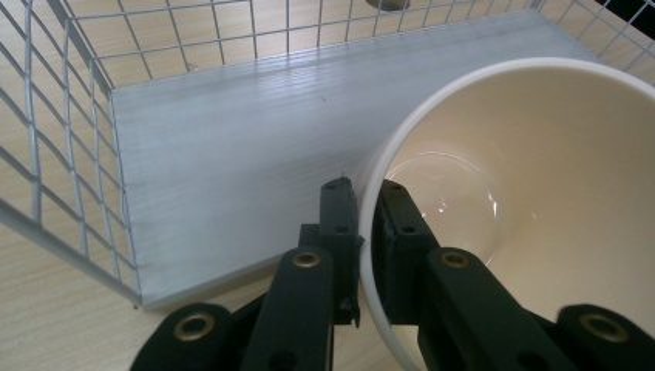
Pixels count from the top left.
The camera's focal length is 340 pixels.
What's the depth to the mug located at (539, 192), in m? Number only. 0.162
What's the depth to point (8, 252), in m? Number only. 0.174
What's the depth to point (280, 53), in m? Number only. 0.279
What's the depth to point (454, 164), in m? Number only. 0.177
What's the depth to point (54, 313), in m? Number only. 0.161
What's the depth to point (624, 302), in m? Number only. 0.117
